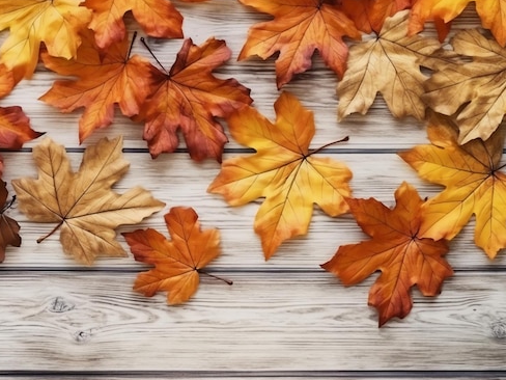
The range from the camera to the maple leaf at (281, 173) is 72.2 centimeters.
The maple leaf at (281, 173) lies at a distance from the leaf stem at (327, 145) of about 4.1 centimeters.
At full length, the leaf stem at (327, 145) measures close to 3.2 centimeters.
The maple leaf at (281, 173) measures 10.4 centimeters across.
